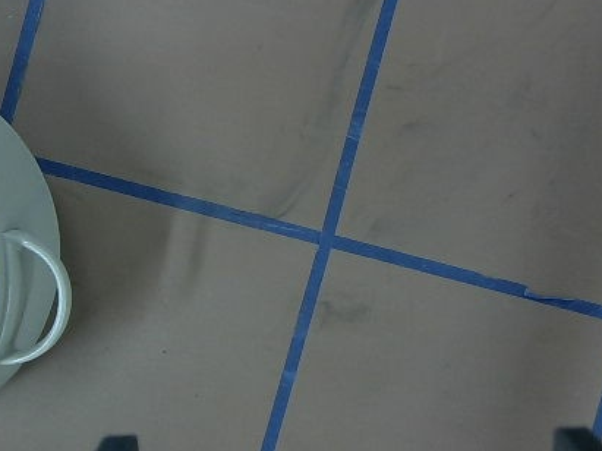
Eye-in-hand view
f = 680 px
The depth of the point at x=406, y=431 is 20.1 in.
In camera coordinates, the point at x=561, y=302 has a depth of 20.0 in.
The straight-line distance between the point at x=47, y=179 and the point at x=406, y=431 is 12.6 in.
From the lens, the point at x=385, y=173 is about 19.4 in away.
